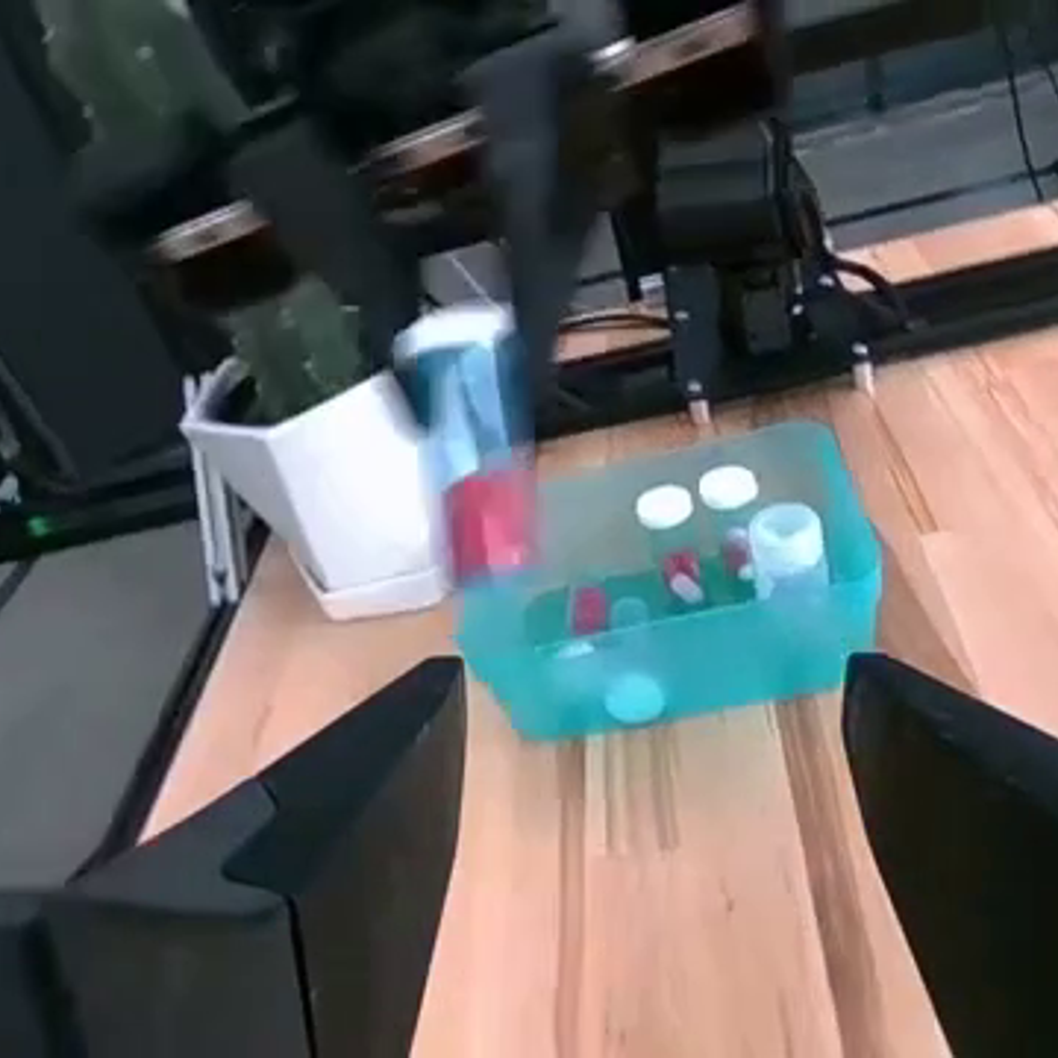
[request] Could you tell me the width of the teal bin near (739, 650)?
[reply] Side to side, the width of the teal bin near (739, 650) is about 18.1 centimetres.
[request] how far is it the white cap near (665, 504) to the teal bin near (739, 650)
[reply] Between the white cap near (665, 504) and the teal bin near (739, 650), the distance is 9.0 centimetres.
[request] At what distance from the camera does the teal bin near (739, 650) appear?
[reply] Measured from the camera, the teal bin near (739, 650) is 40.4 centimetres away.
